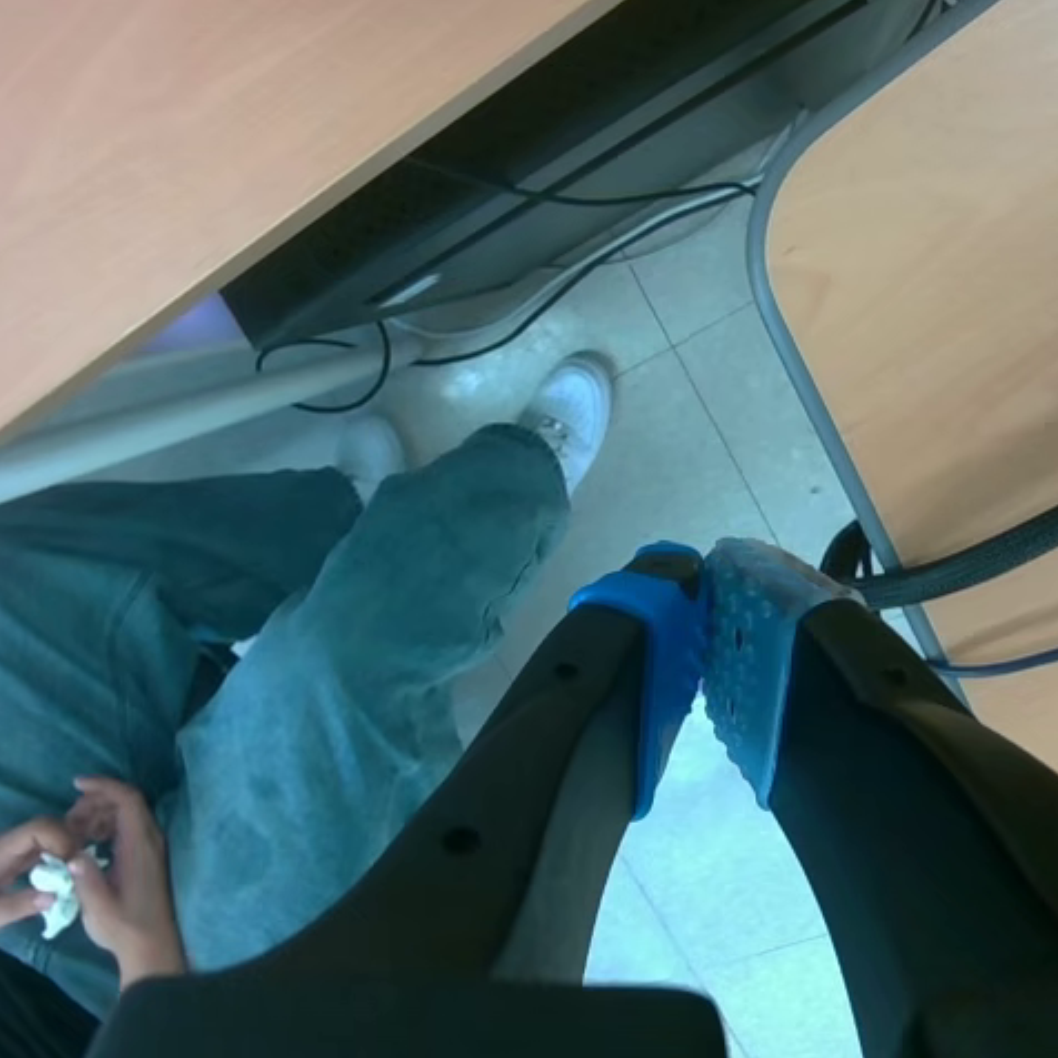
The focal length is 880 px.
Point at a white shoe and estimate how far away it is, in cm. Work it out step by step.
Location: (570, 407)
Endpoints: (535, 392), (602, 437)
Size in pixels = √((602 − 535)² + (437 − 392)²) = 81 px
True size ≈ 10.2 cm
Depth = focal length × true size / size in pixels = 880 × 10.2 / 81 = 110.8 cm
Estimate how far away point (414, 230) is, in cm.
54.9
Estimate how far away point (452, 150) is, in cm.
50.7
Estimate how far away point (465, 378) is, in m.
1.176
